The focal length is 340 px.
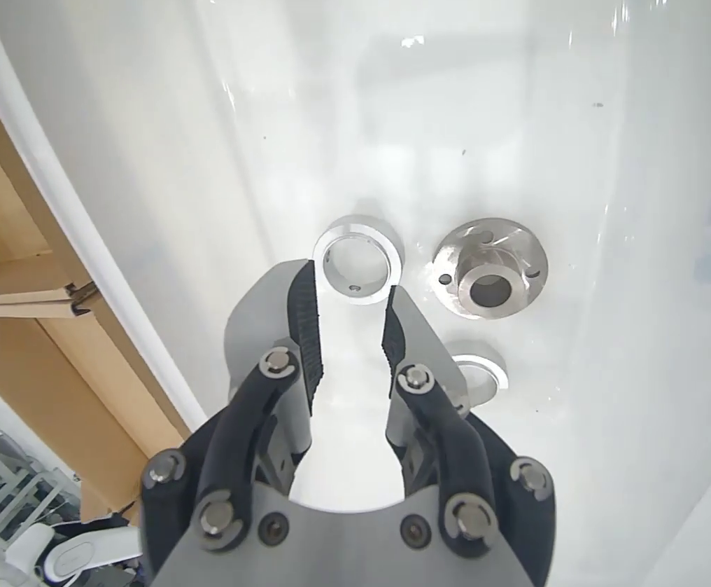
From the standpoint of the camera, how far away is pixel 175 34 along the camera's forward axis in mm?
149

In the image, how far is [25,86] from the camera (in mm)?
142

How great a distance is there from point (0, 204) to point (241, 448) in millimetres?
322

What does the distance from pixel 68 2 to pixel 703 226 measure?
0.33 m

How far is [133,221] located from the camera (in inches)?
7.87

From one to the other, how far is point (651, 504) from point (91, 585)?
4.86 metres

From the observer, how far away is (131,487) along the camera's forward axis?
402 mm

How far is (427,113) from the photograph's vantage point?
0.481 ft

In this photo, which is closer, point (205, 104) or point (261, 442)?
point (261, 442)

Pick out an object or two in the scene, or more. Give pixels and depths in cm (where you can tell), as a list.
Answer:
- flanged hub [492, 275]: 16.0 cm
- metal ring [358, 260]

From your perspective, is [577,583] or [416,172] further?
[577,583]

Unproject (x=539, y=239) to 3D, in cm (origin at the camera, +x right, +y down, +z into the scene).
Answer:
(9.0, -2.6, 16.5)

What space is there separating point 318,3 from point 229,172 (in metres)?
0.09

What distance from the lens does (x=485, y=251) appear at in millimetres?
159

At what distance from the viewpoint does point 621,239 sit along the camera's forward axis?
157 millimetres

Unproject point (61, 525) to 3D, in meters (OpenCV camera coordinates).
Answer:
(-1.265, 0.996, 1.286)

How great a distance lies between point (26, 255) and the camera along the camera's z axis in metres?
0.26

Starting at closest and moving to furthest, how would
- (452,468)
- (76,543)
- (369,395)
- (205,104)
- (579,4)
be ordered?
1. (452,468)
2. (579,4)
3. (205,104)
4. (369,395)
5. (76,543)
